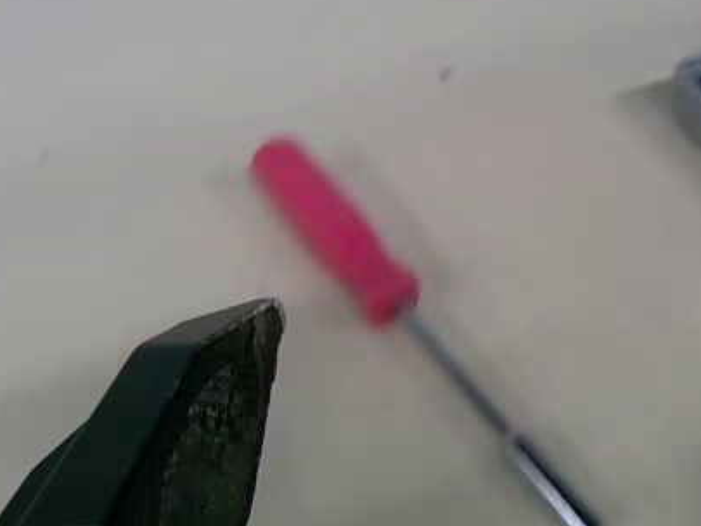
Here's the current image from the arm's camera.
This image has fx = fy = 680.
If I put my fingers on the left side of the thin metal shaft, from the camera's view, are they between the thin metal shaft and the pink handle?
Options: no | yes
yes
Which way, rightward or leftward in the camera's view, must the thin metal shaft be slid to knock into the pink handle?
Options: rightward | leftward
leftward
